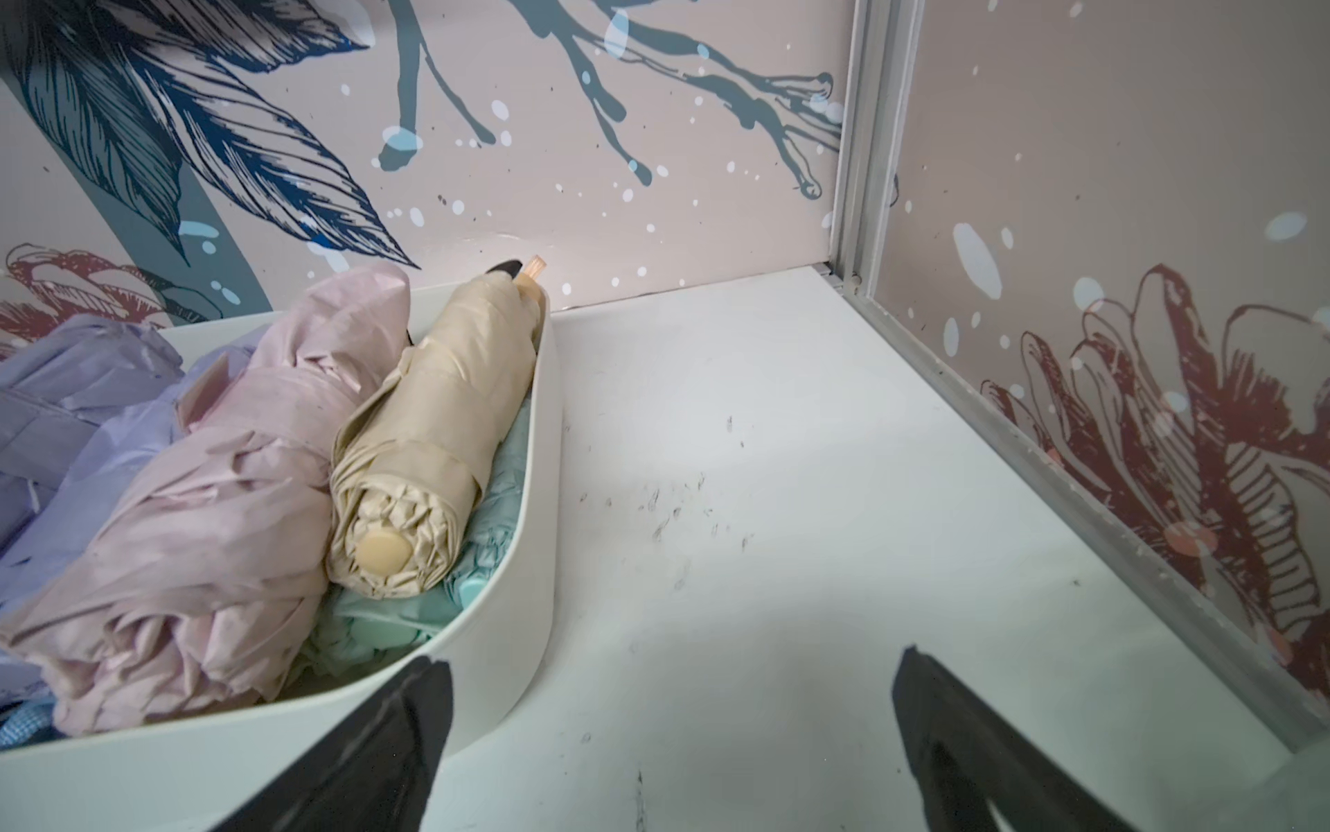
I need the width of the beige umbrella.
4.9 centimeters
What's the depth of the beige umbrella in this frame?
15.4 centimeters
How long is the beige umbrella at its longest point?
13.6 centimeters
